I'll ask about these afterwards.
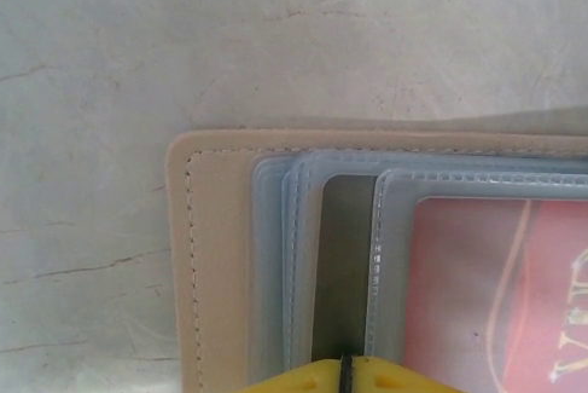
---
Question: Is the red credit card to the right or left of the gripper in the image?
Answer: right

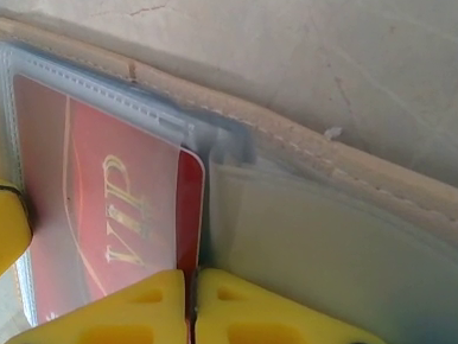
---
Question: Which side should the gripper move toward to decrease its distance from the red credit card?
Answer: left

